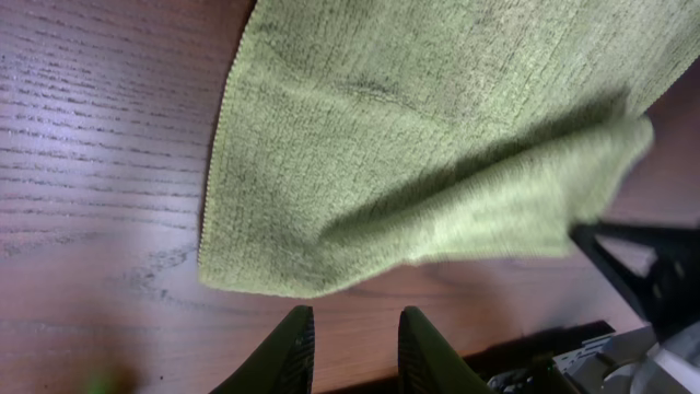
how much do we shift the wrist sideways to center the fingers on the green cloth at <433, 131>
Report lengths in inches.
2 in right
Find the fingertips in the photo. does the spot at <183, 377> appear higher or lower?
lower
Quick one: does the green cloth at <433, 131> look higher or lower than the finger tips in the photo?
higher
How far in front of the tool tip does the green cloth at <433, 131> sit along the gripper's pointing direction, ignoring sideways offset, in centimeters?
14 cm
